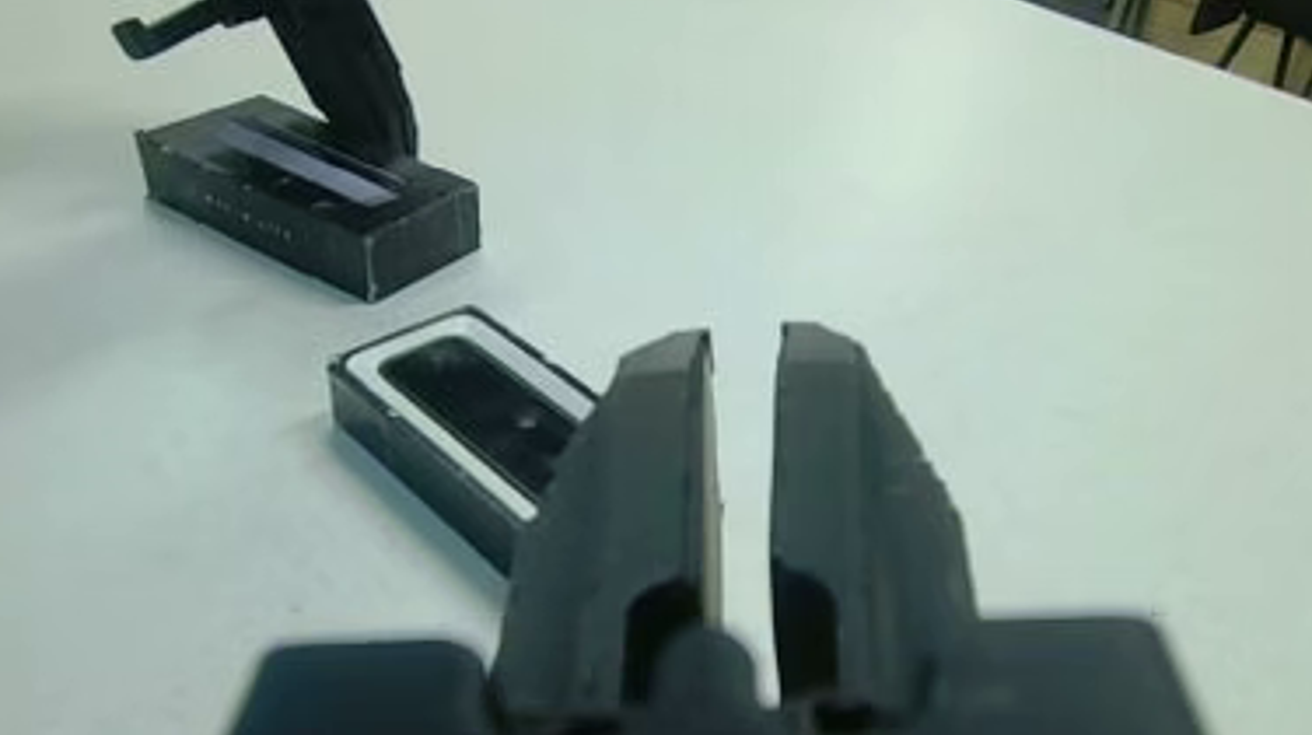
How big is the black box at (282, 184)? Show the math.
Actual size ≈ 12.5 cm
Edges: (151, 130), (458, 258)
Apparent size = √((458 - 151)² + (258 - 130)²) = 333 px
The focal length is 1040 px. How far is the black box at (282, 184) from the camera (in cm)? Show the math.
Depth = focal length · actual size / apparent size = 1040 · 12.5 / 333 = 39.0 cm
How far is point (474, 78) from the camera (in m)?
0.51
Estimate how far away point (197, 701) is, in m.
0.22
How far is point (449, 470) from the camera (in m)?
0.26
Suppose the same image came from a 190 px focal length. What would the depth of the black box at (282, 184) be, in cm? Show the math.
Depth = focal length · actual size / apparent size = 190 · 12.5 / 333 = 7.1 cm
